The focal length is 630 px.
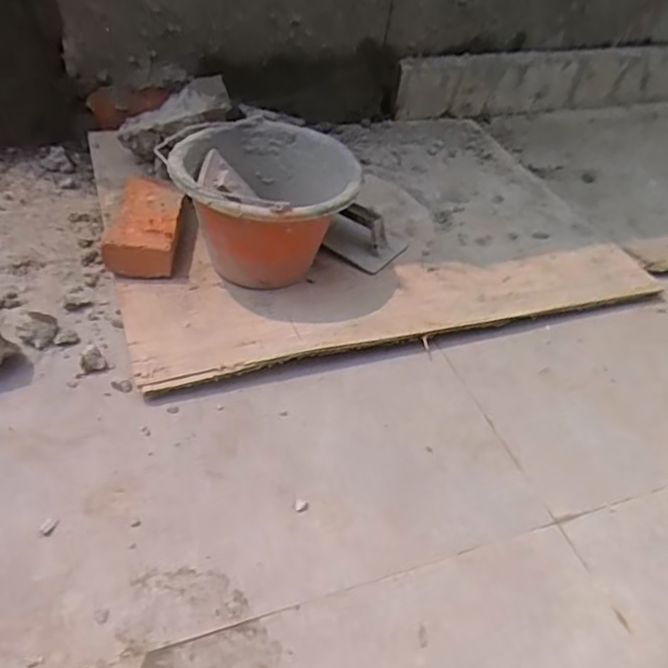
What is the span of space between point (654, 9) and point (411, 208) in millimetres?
847

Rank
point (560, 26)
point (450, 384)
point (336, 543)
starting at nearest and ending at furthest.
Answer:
point (336, 543), point (450, 384), point (560, 26)

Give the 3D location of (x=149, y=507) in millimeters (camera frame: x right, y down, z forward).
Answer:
(-193, 182, 657)

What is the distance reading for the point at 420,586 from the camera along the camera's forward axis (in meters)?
0.628

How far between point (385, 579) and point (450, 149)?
93.4 cm

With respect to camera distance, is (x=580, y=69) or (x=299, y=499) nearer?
(x=299, y=499)

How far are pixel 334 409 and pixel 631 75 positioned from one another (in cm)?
126.6

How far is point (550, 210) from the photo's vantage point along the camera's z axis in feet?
3.792

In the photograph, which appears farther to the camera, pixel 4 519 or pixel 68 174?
pixel 68 174

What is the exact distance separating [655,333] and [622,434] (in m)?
0.228

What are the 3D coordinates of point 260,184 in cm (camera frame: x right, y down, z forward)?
(-11.5, -23.3, 97.5)

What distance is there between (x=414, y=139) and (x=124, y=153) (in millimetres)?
585

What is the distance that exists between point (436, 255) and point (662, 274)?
0.378m

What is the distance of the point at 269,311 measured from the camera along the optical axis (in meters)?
0.866

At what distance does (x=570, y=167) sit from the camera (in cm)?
128.8

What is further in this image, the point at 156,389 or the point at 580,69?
the point at 580,69

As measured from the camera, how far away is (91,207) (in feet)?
3.309

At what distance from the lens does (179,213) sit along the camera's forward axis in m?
0.953

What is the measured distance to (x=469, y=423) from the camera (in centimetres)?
77.5

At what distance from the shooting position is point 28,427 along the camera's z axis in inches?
27.88

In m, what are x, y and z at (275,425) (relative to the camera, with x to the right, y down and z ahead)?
(-0.069, 0.108, 0.740)

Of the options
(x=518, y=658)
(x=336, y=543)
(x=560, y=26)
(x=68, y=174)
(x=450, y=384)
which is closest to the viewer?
(x=518, y=658)

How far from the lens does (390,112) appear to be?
135.1 centimetres
